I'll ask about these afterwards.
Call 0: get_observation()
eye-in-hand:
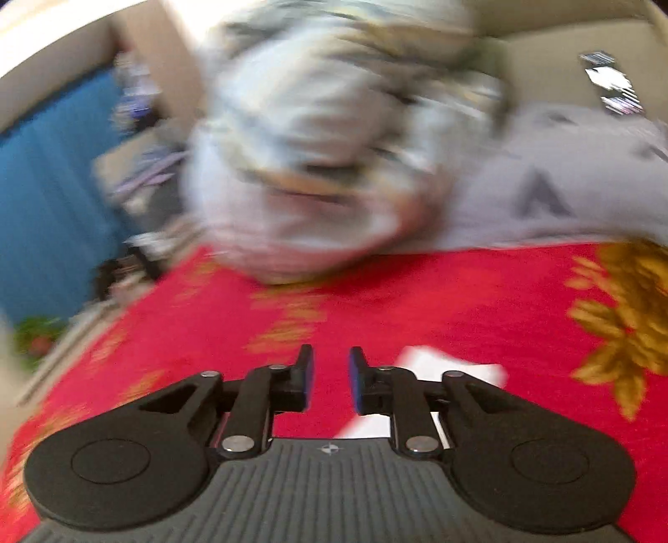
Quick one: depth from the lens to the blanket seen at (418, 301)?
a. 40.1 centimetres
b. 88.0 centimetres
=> a.
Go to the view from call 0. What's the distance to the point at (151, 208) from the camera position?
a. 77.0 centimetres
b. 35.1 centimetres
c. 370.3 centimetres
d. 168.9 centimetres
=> d.
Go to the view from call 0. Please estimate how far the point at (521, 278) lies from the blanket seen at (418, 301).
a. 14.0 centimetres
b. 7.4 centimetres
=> a.
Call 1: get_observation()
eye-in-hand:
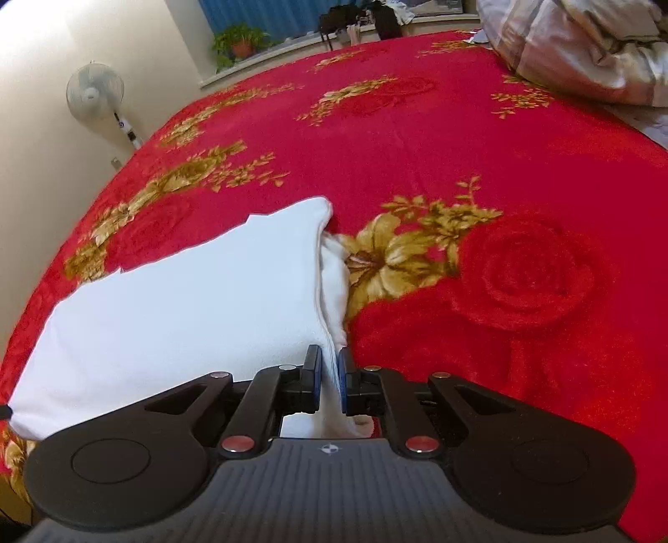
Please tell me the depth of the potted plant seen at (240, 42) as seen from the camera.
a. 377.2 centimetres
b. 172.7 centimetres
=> b.
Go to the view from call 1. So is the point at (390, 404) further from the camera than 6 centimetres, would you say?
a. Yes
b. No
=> a.
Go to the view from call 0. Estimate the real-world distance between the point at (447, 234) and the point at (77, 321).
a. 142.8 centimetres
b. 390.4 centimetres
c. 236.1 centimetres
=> c.
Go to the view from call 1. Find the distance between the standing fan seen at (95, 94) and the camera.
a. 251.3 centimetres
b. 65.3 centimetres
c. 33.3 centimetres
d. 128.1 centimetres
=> d.
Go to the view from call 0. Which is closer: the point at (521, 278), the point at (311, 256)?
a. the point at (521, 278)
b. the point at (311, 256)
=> a.
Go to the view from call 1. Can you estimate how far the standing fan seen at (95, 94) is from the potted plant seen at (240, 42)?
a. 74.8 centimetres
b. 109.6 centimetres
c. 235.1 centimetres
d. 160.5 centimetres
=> b.
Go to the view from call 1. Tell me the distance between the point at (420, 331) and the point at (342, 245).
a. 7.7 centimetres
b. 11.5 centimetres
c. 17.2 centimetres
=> b.
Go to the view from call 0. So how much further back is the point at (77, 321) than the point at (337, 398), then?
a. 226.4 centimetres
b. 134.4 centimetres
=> b.
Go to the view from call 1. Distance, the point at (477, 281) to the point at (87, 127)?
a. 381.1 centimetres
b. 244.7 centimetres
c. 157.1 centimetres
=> b.
